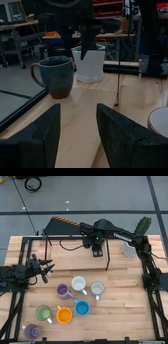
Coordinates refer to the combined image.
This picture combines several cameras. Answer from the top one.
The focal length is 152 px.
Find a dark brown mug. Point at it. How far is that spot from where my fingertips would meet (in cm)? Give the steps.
Where the fingertips would meet: pixel (81, 112), depth ≈ 11.0 cm
Dark brown mug: pixel (54, 76), depth ≈ 40.8 cm
Forward = object depth − fingertip depth = 40.8 − 11.0 = 29.8 cm
Right of the fingertips ≈ -4.3 cm
Down from the fingertips ≈ -4.3 cm
Straight-line distance = √(forward² + right² + down²) = √(29.8² + (-4.3)² + (-4.3)²) = 30.4 cm
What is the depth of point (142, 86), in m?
0.585
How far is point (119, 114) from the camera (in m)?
0.086
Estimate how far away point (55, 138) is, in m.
0.083
